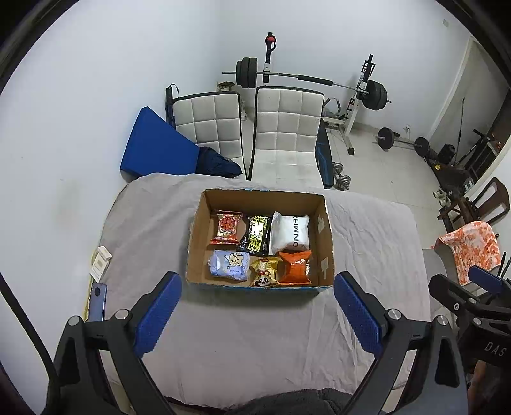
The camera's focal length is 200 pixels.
The z-distance from the camera to the small white carton at (101,262) is 18 in.
The z-distance from the camera to the white pouch at (291,233) is 20 in.
The z-distance from the camera to the black shoe wipes pack at (258,235) is 22 in.
The z-distance from the camera to the cardboard box at (196,243) is 19 in.
The z-distance from the camera to the pale blue tissue pack at (231,265) is 19 in.
The z-distance from the camera to the whole grey-draped table at (262,345) is 16 in.
Of the orange packet at (295,267) and the red snack packet at (227,227), the camera is closer to the orange packet.
A string stretched from the red snack packet at (227,227) to the small white carton at (101,262) would measure 17 in.
